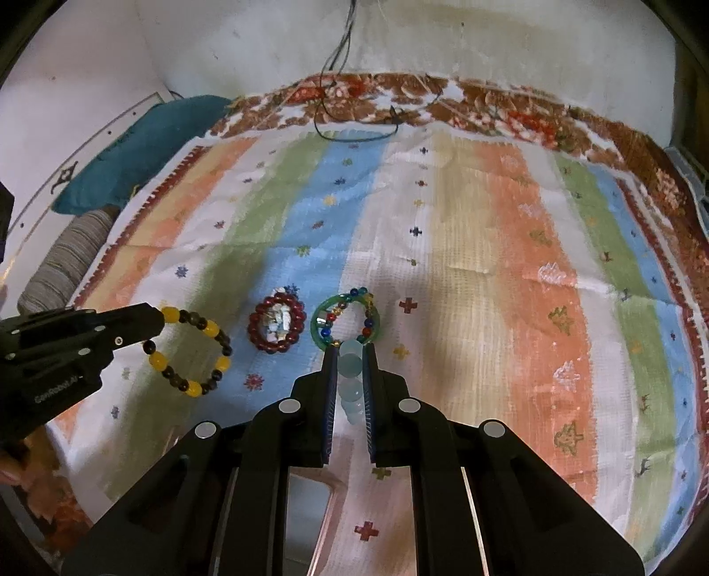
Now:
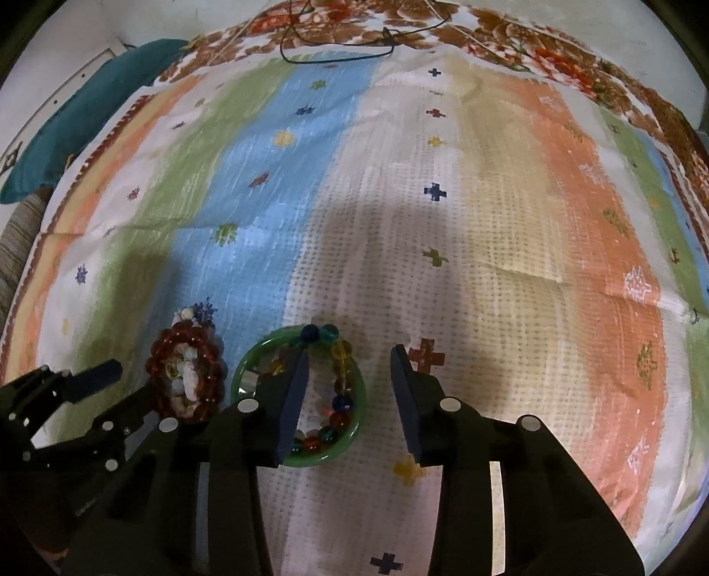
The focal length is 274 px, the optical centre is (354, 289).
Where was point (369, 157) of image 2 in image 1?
[380, 213]
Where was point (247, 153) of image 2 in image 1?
[307, 208]
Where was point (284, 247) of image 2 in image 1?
[337, 258]
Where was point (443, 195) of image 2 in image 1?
[420, 233]
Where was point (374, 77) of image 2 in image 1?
[384, 156]
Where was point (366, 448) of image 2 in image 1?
[379, 344]
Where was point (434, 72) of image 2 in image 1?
[424, 150]
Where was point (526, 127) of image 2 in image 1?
[481, 185]
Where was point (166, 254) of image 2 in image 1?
[261, 261]
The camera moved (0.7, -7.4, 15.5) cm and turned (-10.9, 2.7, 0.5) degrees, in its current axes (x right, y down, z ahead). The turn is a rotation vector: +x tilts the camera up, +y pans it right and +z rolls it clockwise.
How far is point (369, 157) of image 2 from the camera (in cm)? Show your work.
Same point in image 1: (380, 213)
Lens distortion: too large to triangulate
Depth ≈ 19.6 cm
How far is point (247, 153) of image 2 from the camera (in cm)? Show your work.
Same point in image 1: (307, 208)
Lens distortion: too large to triangulate
Depth ≈ 21.8 cm
